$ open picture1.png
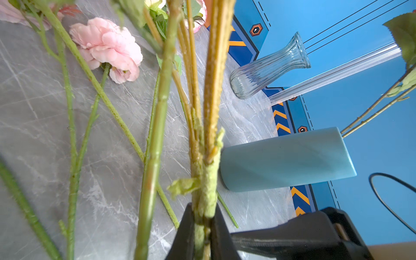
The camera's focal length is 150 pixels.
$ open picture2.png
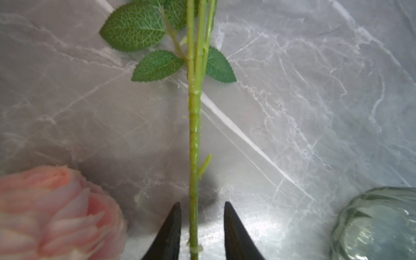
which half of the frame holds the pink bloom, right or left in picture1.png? left
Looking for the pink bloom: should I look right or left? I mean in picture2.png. left
